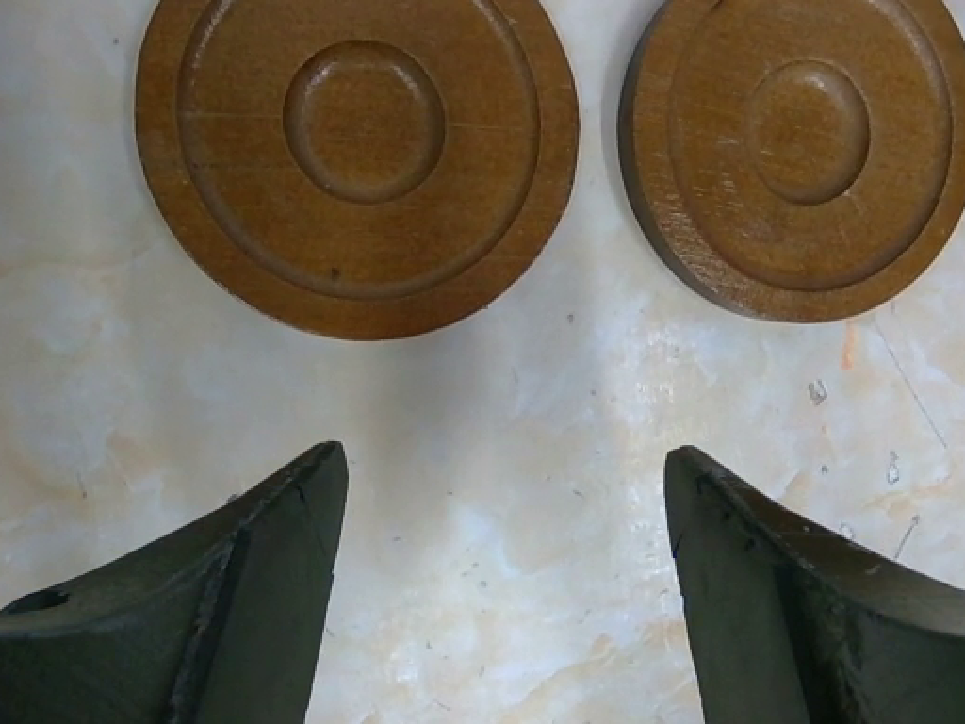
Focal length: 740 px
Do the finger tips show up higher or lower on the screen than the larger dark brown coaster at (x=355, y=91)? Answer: Lower.
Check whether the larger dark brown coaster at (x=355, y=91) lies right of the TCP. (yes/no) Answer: No.
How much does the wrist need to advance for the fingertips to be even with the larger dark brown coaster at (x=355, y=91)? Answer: 9.3 cm.
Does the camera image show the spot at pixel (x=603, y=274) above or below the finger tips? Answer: Above.
